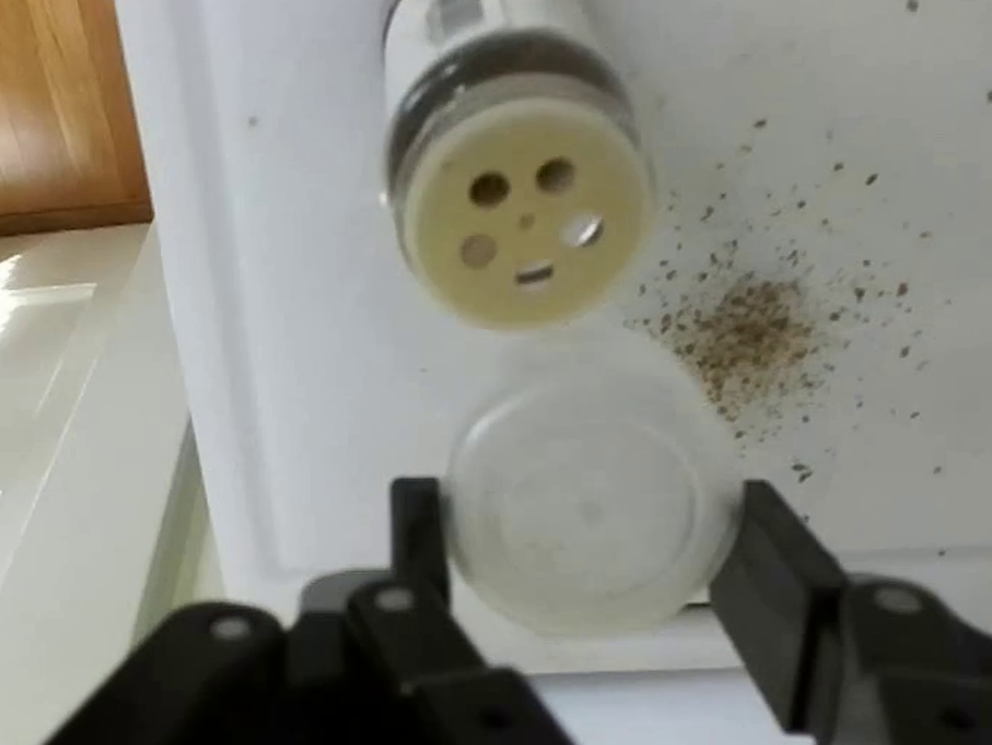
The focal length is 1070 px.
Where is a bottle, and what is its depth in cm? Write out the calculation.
Pixel: (518, 100)
Opposite edges: (387, 168), (625, 95)
Span in the image = √((625 - 387)² + (168 - 95)²) = 249 px
Actual span ≈ 3.9 cm
Distance from the camera = focal length · actual span / span in the image = 1070 · 3.9 / 249 = 16.8 cm
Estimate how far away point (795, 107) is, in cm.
26.4
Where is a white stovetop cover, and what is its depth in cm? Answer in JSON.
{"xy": [306, 391], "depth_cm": 31.6}
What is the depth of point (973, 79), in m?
0.260
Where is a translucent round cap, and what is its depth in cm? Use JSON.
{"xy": [591, 530], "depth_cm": 15.5}
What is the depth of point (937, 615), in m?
0.123
